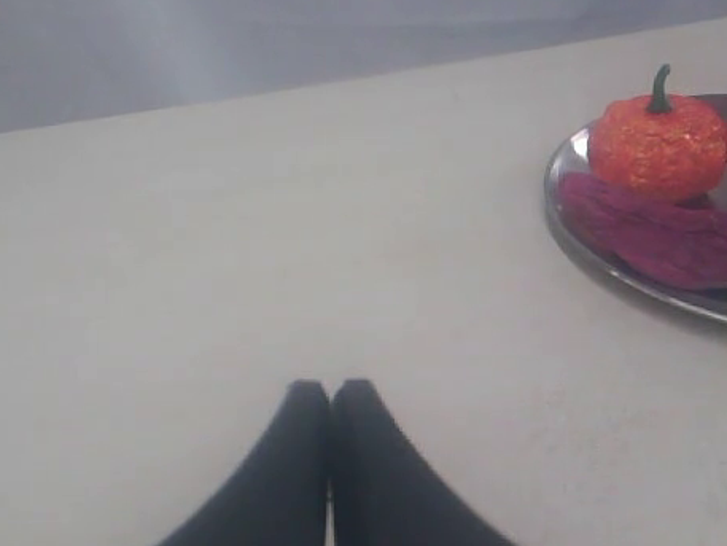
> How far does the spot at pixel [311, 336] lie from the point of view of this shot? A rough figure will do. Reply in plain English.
The distance from the camera to the spot at pixel [311, 336] comes out to 16 in.
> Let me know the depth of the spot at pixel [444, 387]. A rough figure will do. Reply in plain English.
The camera is separated from the spot at pixel [444, 387] by 14 in.
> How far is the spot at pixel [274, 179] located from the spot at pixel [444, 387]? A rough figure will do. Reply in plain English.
The distance of the spot at pixel [274, 179] from the spot at pixel [444, 387] is about 9 in.
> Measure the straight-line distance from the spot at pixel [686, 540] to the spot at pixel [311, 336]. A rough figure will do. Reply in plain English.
The estimated distance from the spot at pixel [311, 336] to the spot at pixel [686, 540] is 7 in.
